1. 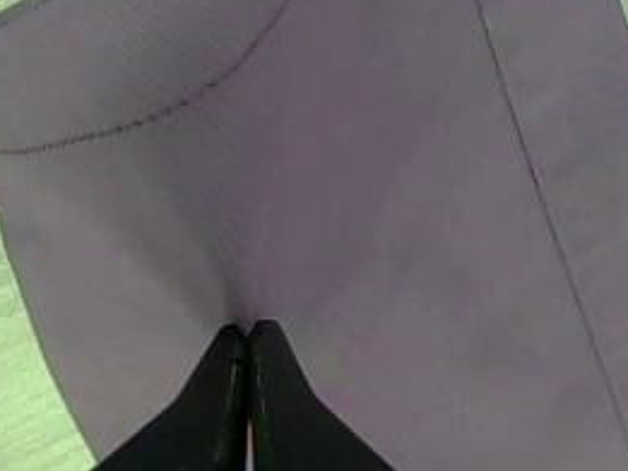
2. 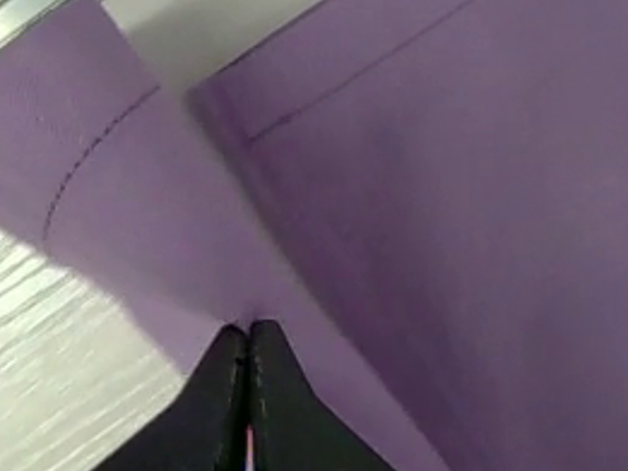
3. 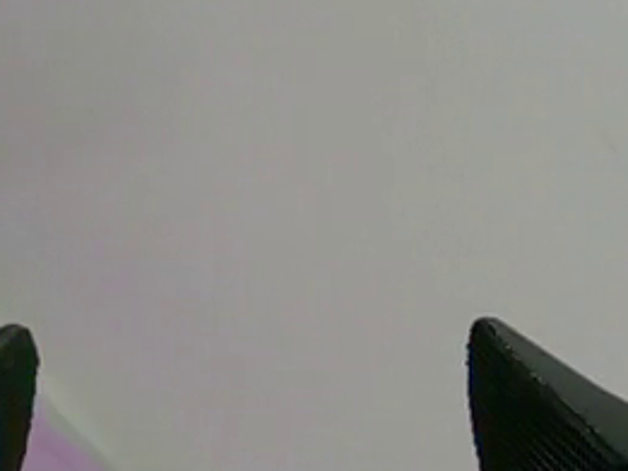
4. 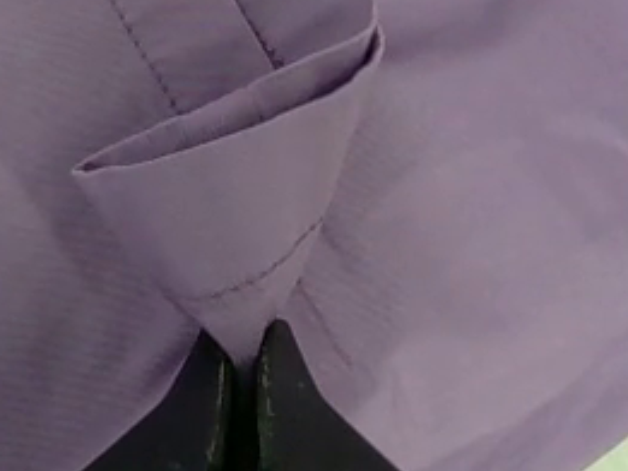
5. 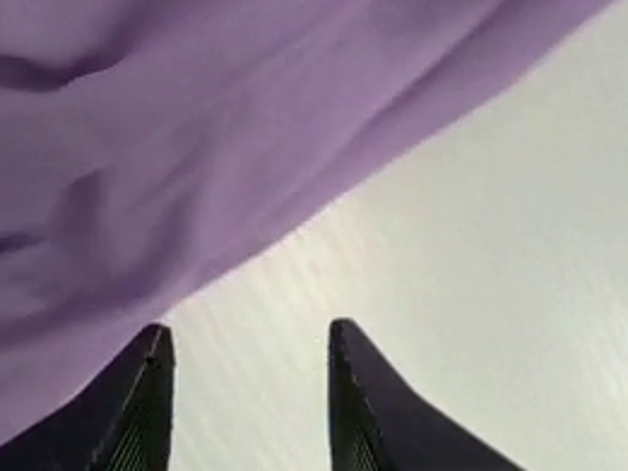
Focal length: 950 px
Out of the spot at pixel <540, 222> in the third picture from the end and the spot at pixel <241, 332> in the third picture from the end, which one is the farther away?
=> the spot at pixel <241, 332> in the third picture from the end
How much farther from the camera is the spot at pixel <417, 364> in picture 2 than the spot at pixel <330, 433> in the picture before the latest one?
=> 15.2 cm
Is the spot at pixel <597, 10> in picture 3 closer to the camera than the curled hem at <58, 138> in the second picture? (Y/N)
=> N
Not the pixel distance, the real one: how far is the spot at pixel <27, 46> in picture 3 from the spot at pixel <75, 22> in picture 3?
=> 1.9 cm
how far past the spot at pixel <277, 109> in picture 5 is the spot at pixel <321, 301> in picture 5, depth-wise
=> 4.9 cm
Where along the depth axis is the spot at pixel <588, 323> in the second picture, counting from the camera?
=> 25.2 cm
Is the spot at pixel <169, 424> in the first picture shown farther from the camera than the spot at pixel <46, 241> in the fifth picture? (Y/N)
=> N
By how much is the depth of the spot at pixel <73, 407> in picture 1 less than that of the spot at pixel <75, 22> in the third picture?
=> 7.3 cm
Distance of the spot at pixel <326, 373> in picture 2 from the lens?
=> 17.7 cm
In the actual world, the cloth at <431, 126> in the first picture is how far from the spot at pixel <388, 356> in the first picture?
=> 5.1 cm
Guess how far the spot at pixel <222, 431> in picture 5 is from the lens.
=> 23.0 cm
